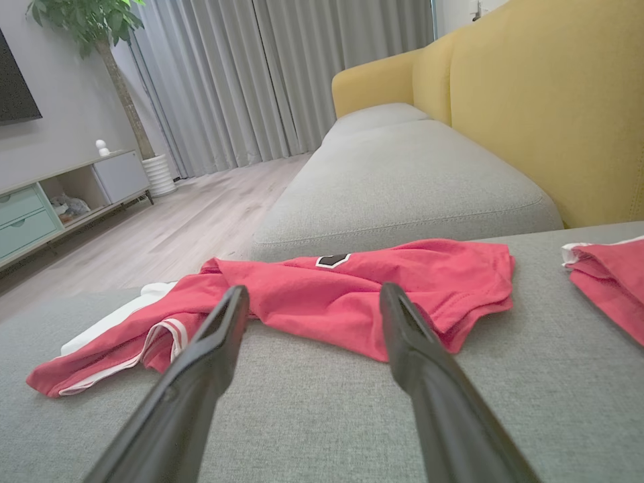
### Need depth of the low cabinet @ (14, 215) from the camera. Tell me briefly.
Roughly 177 centimeters from the viewpoint.

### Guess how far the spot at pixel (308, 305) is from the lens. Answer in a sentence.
It's about 27 centimeters away.

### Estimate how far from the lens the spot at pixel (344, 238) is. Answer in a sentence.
Its depth is about 58 centimeters.

